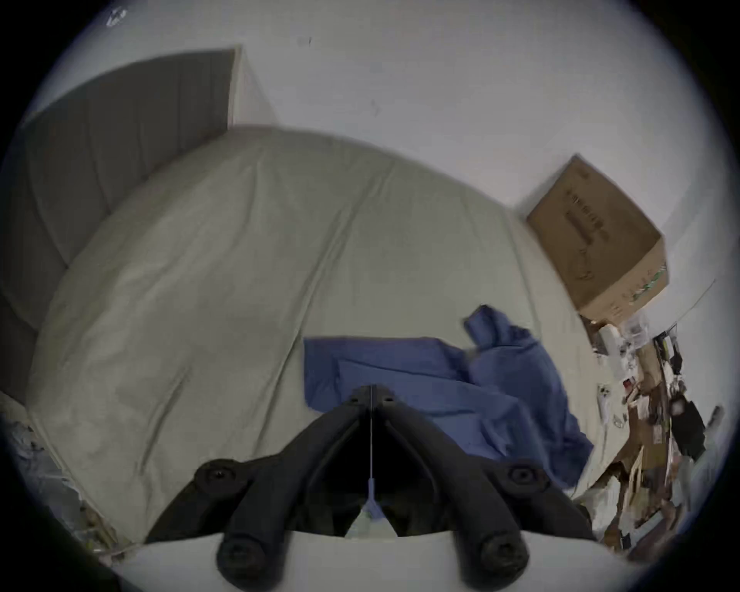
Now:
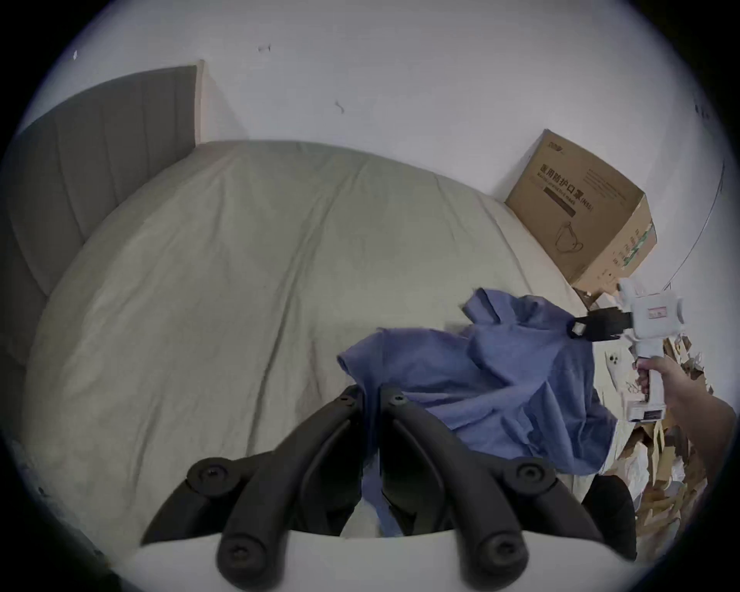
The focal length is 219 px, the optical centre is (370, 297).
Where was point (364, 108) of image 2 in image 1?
[398, 110]
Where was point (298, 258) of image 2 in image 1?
[323, 259]
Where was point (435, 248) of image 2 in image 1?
[450, 263]
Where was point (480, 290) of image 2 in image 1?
[484, 307]
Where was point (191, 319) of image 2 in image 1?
[220, 307]
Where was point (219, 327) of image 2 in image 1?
[246, 318]
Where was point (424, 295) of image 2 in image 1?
[433, 308]
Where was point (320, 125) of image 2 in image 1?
[353, 122]
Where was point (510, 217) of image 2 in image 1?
[528, 236]
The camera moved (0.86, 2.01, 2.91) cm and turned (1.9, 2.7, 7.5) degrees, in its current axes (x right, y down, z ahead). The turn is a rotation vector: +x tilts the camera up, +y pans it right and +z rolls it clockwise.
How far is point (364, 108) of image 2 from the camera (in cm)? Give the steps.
In image 1: (398, 110)
Lens distortion: too large to triangulate
Estimated depth ≈ 62.7 cm
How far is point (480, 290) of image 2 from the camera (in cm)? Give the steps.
In image 1: (484, 307)
Lens distortion: too large to triangulate
Estimated depth ≈ 35.6 cm
